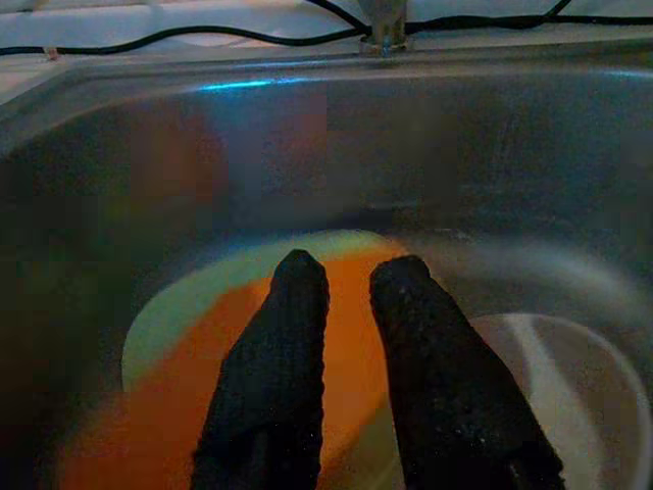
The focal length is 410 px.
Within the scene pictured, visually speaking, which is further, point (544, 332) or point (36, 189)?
point (544, 332)

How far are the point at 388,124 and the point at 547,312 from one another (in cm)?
21.1

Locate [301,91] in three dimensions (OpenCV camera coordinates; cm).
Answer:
(-2.0, -11.3, 31.3)

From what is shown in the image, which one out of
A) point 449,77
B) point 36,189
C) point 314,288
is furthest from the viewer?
point 449,77

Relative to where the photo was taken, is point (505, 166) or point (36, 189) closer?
point (36, 189)

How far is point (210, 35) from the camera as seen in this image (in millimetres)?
369

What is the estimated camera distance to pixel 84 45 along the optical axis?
375 millimetres

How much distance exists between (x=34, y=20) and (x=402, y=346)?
46.2cm

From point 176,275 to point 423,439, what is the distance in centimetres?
31.0

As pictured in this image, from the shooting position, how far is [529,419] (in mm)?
57

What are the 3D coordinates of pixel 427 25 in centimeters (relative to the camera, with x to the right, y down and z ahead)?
(8.9, -19.2, 36.5)

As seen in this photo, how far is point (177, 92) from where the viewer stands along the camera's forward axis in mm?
306

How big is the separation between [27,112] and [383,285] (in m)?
0.298

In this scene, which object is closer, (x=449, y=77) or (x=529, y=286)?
(x=449, y=77)

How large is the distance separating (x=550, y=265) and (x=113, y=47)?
44.2 cm

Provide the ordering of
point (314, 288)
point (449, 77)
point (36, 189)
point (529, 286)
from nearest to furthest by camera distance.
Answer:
point (314, 288) < point (36, 189) < point (449, 77) < point (529, 286)

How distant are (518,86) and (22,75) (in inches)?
15.97

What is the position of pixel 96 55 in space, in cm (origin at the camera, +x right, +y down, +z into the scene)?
(-21.3, -16.9, 37.5)

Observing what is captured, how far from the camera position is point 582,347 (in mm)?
324

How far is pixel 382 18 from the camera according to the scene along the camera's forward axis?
30.2 cm

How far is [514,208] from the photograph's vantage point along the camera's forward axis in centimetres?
35.8

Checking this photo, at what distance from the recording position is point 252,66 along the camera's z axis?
322mm

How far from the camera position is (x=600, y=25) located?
0.362 meters
